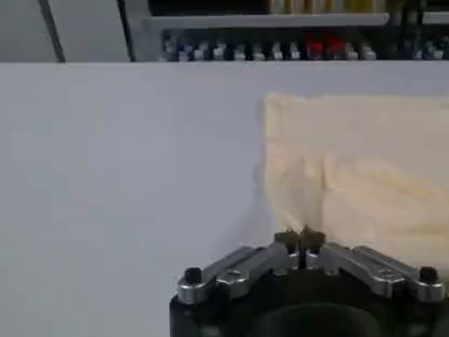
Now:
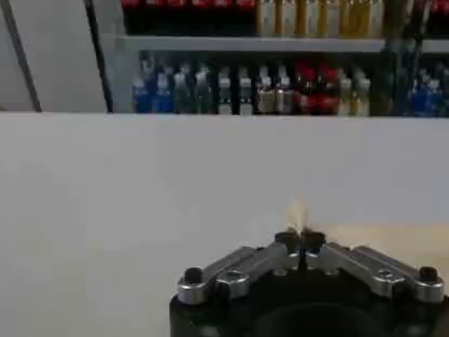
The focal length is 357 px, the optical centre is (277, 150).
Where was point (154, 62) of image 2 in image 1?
[176, 43]
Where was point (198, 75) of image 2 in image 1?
[215, 51]
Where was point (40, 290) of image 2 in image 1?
[102, 154]
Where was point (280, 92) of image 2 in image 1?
hidden
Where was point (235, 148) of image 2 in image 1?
[241, 82]
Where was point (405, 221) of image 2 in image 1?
[368, 121]
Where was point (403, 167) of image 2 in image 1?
[375, 92]
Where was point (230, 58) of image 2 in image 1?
[246, 37]
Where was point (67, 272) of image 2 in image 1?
[119, 147]
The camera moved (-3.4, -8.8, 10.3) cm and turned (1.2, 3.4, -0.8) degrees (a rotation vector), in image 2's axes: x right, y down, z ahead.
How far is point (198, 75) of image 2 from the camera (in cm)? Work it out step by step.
Match in image 1: (215, 51)
Lens distortion: small
Without the rotation = (215, 51) rotated by (-1.2, -3.4, 0.8) degrees = (195, 57)
Parallax in y = 57 - 75 = -18 px
Pixels from centre = 57 - 150 = -93 px
Depth = (focal length · move down - pixels from centre · move ahead) / parallax = (357 · (-8.8) - (-93) · 10.3) / (-18) = (-3141.6 - (-957.9)) / (-18) = -2183.7 / (-18) = 121.3 cm
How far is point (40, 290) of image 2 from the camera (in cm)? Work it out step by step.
Match in image 1: (102, 154)
Lens distortion: small
Without the rotation = (102, 154) rotated by (-1.2, -3.4, 0.8) degrees = (75, 159)
Parallax in y = 159 - 290 = -131 px
Pixels from centre = 159 - 150 = 9 px
Depth = (focal length · move down - pixels from centre · move ahead) / parallax = (357 · (-8.8) - 9 · 10.3) / (-131) = (-3141.6 - 92.7) / (-131) = -3234.3 / (-131) = 24.7 cm
